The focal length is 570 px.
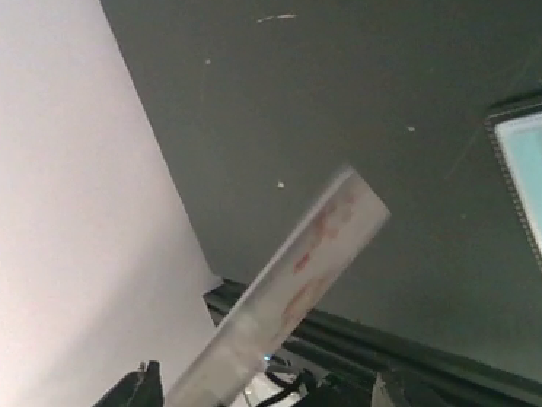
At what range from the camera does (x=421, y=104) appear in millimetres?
275

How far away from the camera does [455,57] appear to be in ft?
0.81

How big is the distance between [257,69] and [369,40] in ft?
0.39

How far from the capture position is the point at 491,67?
0.764 feet

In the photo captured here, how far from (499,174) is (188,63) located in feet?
0.99

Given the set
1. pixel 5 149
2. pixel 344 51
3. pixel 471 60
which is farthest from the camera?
pixel 5 149

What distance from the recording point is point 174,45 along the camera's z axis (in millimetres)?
490

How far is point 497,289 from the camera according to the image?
285 millimetres

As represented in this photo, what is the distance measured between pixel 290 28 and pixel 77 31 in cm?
41.3

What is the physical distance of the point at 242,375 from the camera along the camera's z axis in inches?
6.02

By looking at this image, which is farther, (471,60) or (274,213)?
(274,213)

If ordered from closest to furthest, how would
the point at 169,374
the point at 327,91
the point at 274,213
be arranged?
the point at 327,91
the point at 274,213
the point at 169,374

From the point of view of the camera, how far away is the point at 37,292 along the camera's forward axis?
645 millimetres

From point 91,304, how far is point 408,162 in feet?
1.61

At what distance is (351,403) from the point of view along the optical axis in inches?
17.15

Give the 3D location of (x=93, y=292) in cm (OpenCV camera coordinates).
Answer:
(-21.1, 10.6, 67.4)

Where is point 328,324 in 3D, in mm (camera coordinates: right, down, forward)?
(47, 99, 470)

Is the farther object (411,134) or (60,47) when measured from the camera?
(60,47)

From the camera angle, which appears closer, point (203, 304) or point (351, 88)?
point (351, 88)

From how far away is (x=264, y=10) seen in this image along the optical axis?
0.35 meters

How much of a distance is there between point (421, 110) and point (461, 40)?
0.04 meters

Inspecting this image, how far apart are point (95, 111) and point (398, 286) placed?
0.46 meters

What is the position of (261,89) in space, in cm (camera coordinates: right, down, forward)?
(-0.7, -7.9, 39.7)
